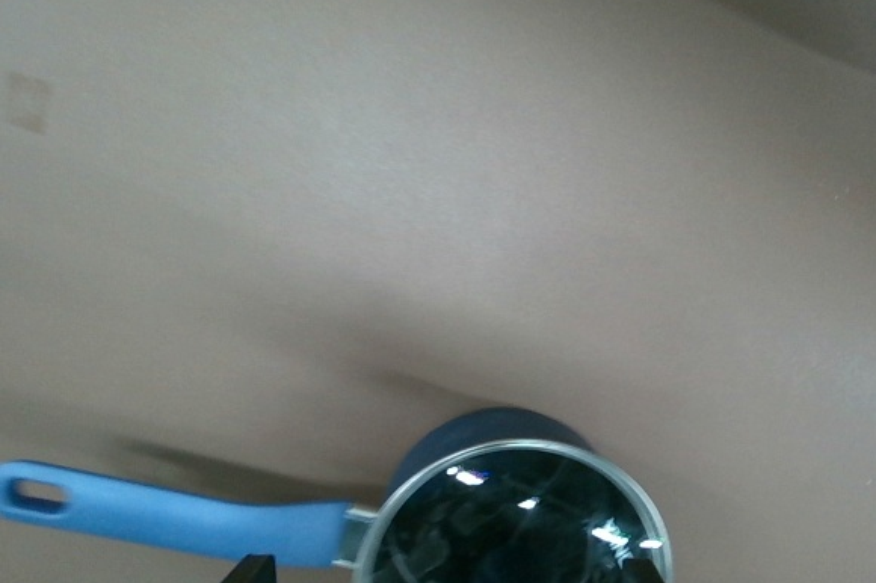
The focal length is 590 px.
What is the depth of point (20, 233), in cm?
34.7
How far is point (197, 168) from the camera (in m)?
0.35
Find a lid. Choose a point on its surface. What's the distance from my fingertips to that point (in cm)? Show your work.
Where the fingertips would meet: pixel (451, 569), depth ~ 16.4 cm
Lid: pixel (508, 529), depth ~ 31.7 cm
Forward = object depth - fingertip depth = 31.7 - 16.4 = 15.3 cm
Right of the fingertips ~ 2.1 cm
Down from the fingertips ~ 3.6 cm
Total distance = sqrt(forward**2 + right**2 + down**2) = sqrt(15.3**2 + 2.1**2 + 3.6**2) = 15.9 cm
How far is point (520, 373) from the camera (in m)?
0.39
